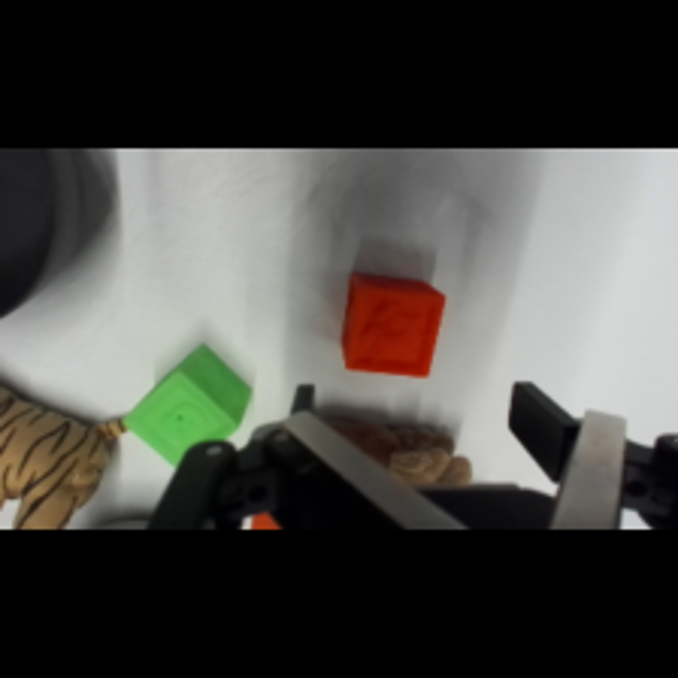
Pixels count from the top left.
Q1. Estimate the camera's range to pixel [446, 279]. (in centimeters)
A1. 26.3 centimeters

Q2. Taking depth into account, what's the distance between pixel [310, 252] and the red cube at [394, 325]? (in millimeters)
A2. 82 millimeters

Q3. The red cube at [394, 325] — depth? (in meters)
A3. 0.221 meters

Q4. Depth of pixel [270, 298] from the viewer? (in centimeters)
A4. 26.4 centimeters

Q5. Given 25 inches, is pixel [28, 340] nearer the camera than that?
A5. yes

